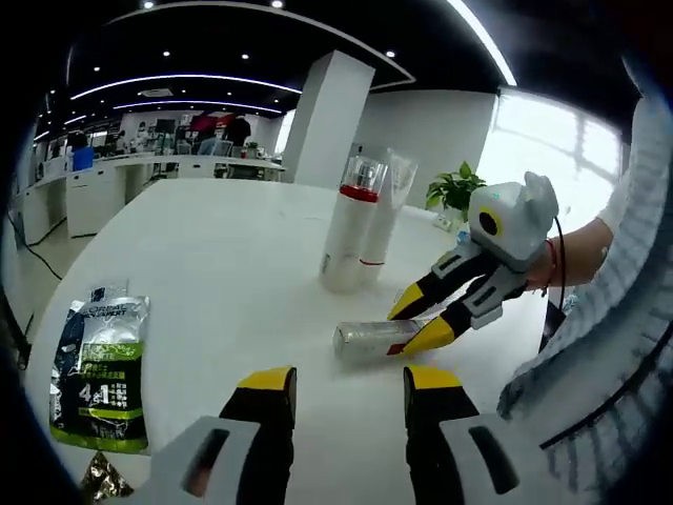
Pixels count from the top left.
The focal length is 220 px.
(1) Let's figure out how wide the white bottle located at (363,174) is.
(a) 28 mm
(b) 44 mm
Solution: b
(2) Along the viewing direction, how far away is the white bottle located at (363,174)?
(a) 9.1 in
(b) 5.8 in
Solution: a
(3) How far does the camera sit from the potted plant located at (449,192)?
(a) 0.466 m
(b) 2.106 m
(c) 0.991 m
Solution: c
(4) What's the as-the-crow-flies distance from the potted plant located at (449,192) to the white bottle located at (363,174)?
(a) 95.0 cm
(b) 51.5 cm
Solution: a
